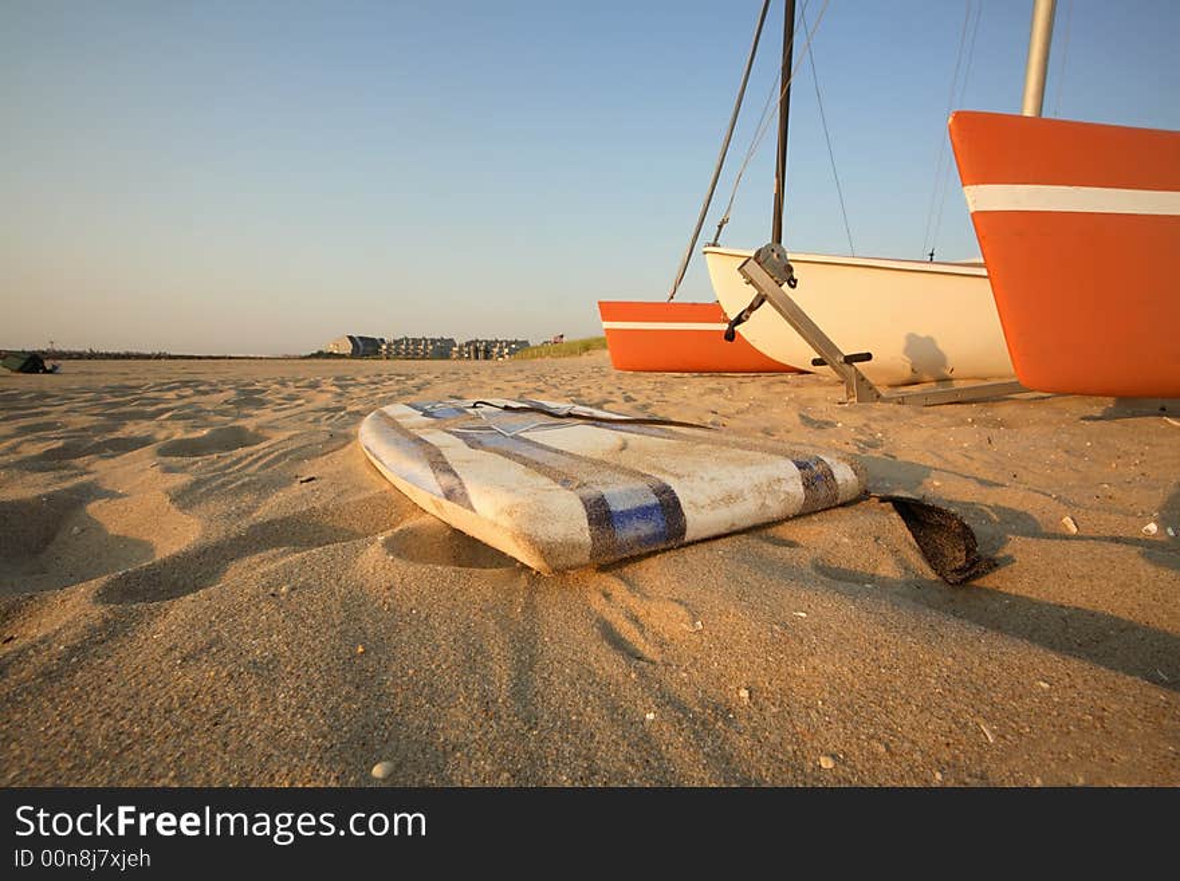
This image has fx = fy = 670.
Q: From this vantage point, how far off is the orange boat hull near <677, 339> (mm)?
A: 4288 mm
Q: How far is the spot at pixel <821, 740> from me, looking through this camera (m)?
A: 0.908 m
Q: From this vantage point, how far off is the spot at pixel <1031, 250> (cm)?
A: 192.6 cm
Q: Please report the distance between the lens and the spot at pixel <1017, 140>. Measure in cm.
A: 189.0 cm
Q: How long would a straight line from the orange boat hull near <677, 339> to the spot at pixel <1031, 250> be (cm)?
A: 246.8 cm
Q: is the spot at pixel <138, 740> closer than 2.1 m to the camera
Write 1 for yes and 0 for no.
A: 1
